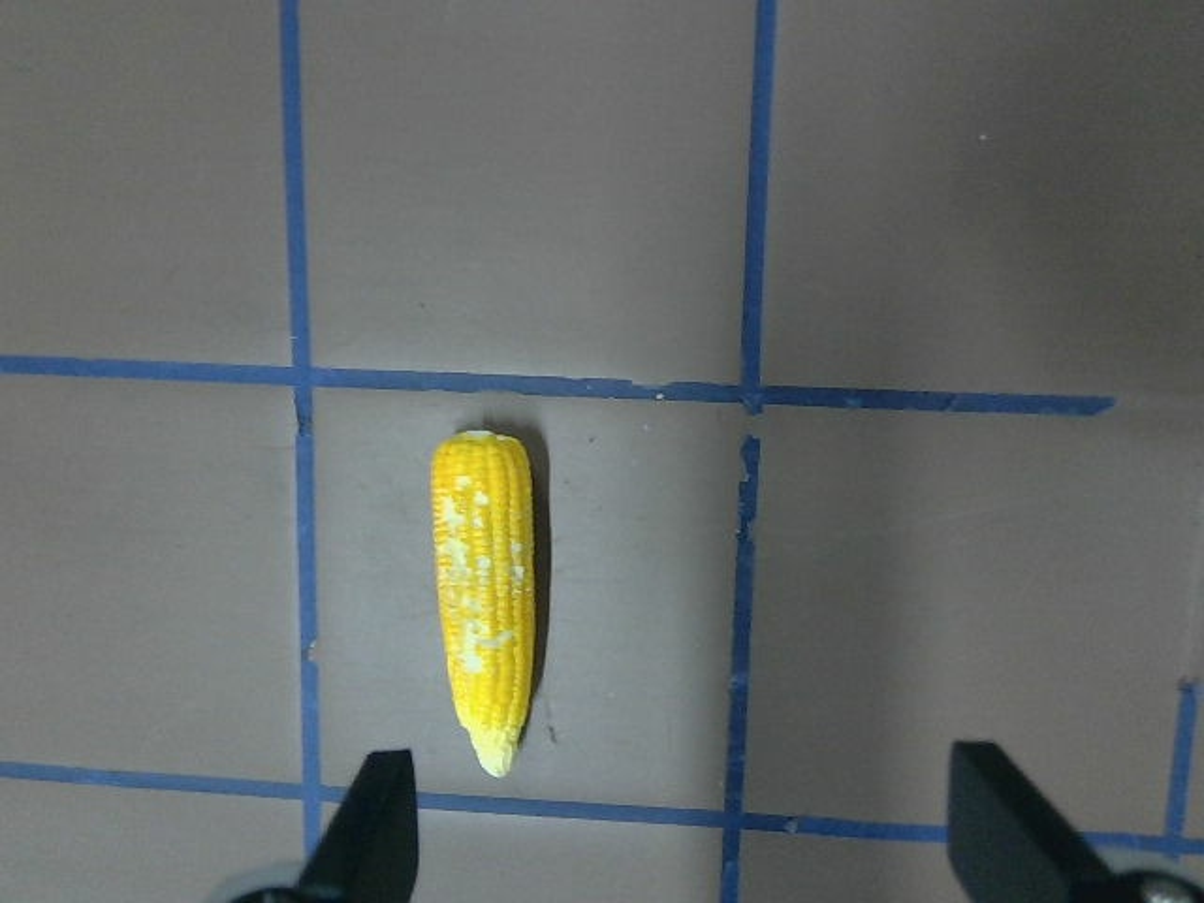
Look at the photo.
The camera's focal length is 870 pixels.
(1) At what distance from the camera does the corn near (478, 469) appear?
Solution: Around 44.2 centimeters
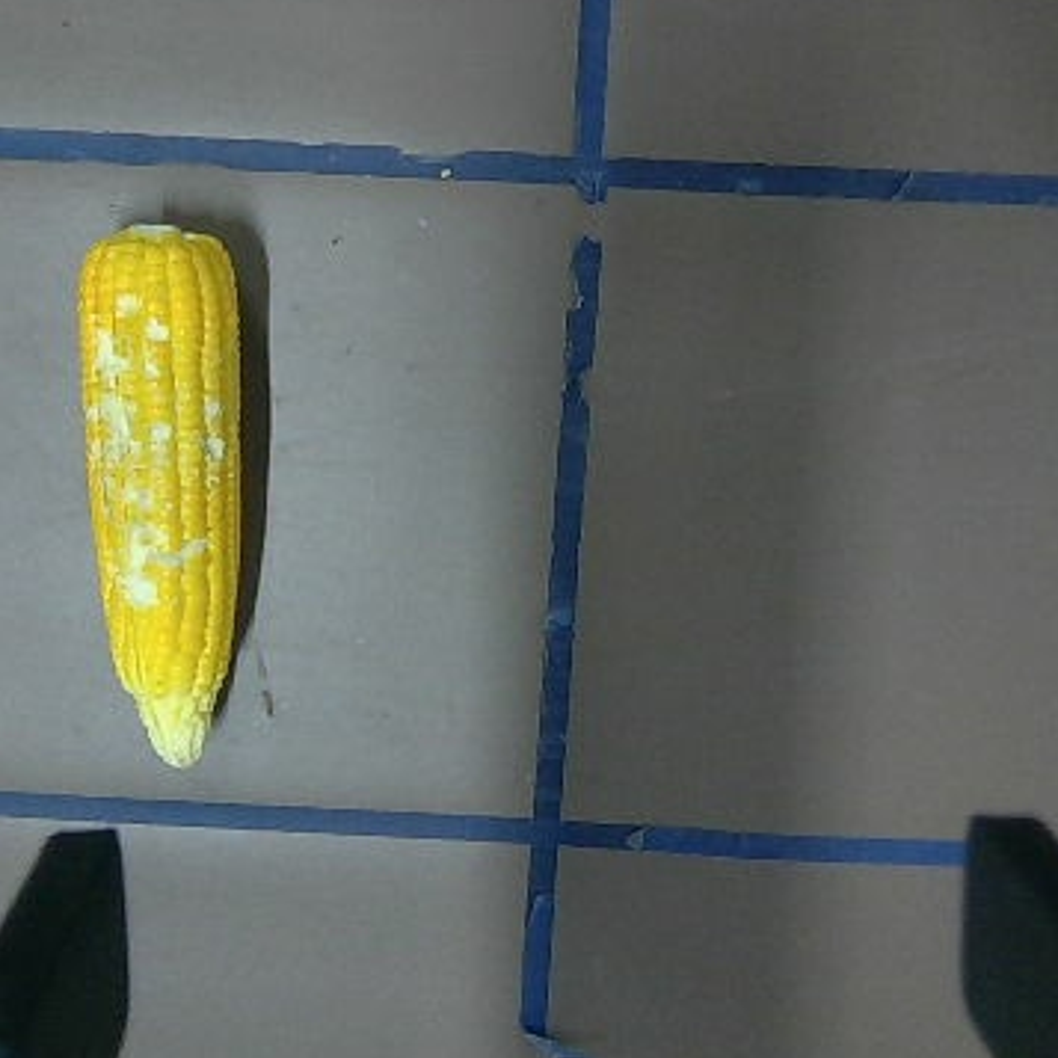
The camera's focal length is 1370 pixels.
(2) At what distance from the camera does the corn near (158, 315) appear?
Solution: Around 41.6 centimeters
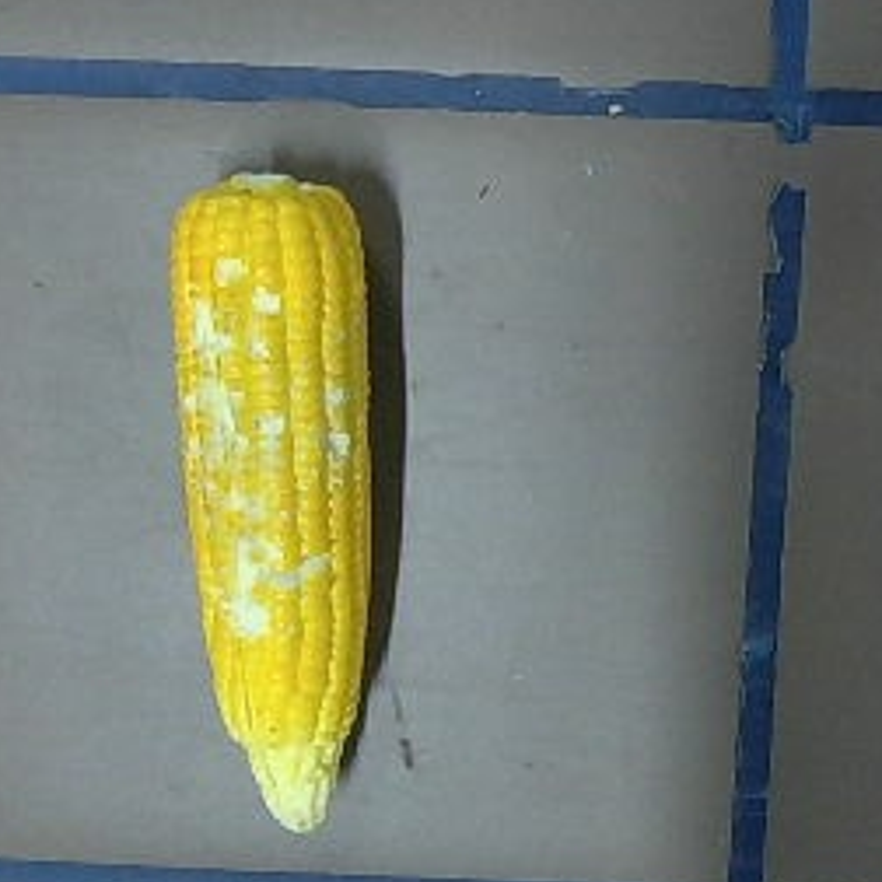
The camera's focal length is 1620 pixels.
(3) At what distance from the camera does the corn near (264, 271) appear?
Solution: Around 40.4 centimeters
